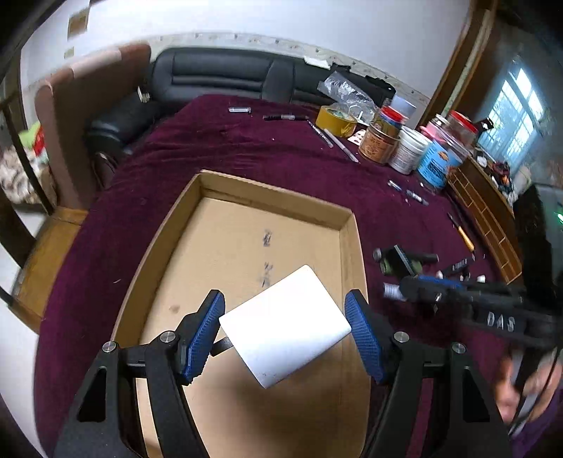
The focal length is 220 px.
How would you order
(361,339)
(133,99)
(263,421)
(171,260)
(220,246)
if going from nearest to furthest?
(361,339) → (263,421) → (171,260) → (220,246) → (133,99)

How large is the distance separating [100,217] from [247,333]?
24.6cm

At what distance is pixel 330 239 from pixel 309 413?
203 mm

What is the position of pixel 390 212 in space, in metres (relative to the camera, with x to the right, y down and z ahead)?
(0.191, -0.045, 0.350)

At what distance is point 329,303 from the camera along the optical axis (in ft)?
0.327

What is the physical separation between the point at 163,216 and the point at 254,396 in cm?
21.4

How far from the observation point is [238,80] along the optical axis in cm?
105.6

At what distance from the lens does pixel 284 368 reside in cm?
8.6

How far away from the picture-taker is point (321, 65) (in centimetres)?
107.0

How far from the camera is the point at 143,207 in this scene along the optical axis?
0.227m

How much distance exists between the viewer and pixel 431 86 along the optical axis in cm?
116.8

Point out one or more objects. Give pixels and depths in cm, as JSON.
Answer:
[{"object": "shallow cardboard tray", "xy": [271, 190], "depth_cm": 24.9}, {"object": "white block", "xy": [285, 325], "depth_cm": 9.5}]

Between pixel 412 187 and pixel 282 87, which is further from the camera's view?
pixel 282 87

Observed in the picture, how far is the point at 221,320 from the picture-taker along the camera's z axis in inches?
3.81

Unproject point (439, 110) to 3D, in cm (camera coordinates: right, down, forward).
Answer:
(119.7, -97.3, 110.3)

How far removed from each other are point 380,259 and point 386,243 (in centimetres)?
4.4

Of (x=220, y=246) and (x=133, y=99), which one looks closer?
(x=220, y=246)

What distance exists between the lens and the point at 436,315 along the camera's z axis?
0.787ft
